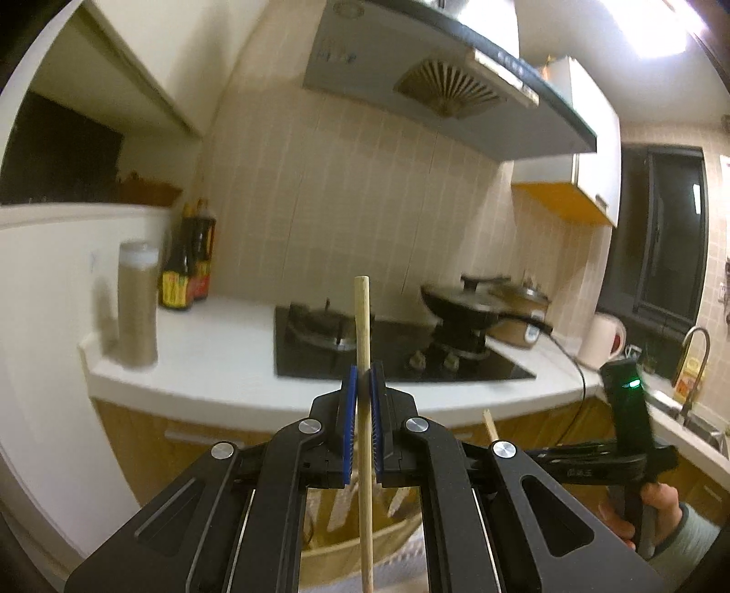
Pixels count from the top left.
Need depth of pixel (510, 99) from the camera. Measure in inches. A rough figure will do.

23 in

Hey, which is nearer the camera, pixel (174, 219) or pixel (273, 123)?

pixel (174, 219)

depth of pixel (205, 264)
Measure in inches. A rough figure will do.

28 in

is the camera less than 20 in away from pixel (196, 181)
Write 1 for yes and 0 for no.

0

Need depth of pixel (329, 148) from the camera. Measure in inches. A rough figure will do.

33 in

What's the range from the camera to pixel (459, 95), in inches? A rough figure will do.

26 in

